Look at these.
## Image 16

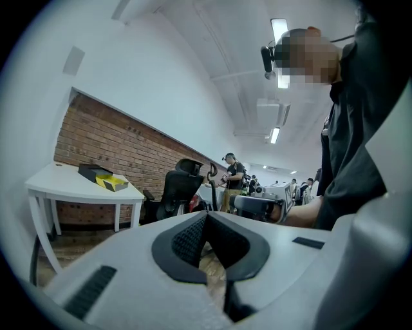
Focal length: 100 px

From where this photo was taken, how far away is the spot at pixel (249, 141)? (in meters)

4.34 m.

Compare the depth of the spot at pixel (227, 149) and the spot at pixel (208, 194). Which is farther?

The spot at pixel (227, 149).

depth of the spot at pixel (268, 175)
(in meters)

4.20 m.

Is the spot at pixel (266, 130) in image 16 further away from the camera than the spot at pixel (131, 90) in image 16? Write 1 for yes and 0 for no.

1

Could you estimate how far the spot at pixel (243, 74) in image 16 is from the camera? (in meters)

1.66 m.

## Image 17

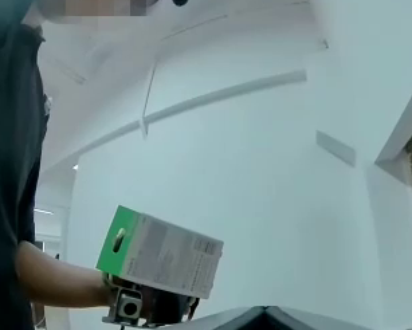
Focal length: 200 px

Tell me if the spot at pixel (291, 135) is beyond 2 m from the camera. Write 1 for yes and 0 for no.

0

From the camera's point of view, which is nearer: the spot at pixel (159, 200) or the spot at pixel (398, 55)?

The spot at pixel (398, 55).

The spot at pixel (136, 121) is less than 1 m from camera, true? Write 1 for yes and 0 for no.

0

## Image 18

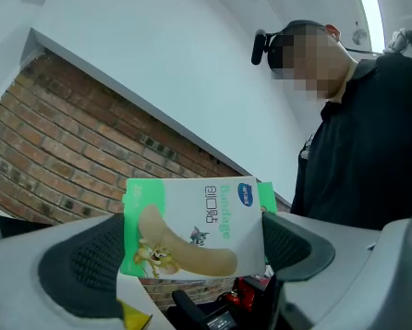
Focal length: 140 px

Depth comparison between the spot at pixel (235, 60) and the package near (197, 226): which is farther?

The spot at pixel (235, 60).

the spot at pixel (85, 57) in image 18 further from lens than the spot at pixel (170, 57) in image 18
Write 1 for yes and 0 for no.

0

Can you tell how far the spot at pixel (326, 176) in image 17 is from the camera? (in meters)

0.90 m.

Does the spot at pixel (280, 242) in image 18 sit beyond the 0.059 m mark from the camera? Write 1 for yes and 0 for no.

1

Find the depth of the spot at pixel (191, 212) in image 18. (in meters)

0.10 m.

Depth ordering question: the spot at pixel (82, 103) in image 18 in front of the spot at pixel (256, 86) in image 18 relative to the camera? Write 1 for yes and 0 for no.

1

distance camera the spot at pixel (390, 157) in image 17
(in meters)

0.62 m.

